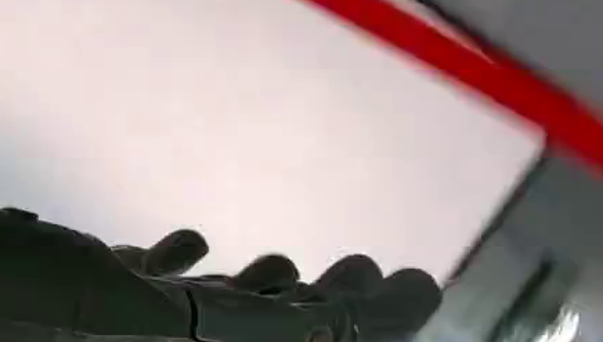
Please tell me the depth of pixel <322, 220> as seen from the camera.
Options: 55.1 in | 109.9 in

109.9 in

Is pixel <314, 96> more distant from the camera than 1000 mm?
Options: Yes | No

Yes

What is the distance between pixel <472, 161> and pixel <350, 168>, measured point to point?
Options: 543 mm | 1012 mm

543 mm

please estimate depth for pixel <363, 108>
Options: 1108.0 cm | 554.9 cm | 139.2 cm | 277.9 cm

277.9 cm

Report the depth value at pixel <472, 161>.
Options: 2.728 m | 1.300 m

2.728 m

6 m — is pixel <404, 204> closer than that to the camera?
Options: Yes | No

Yes

